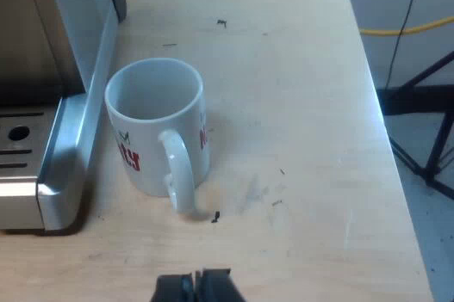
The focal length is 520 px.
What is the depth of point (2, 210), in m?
0.44
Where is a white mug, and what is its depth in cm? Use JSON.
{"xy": [155, 126], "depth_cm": 41.1}
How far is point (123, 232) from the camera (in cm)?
46.1
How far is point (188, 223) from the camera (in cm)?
46.1
